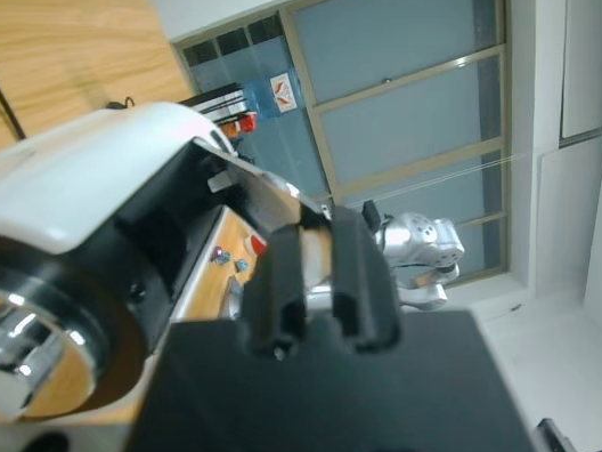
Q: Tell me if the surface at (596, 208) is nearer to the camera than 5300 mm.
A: Yes.
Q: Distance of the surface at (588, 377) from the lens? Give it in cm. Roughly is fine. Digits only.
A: 217
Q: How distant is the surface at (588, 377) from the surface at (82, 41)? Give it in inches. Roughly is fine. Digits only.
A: 121
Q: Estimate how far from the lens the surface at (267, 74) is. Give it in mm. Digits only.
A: 2166
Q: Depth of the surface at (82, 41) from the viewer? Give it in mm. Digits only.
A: 493
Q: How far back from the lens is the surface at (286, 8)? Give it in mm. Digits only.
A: 1987
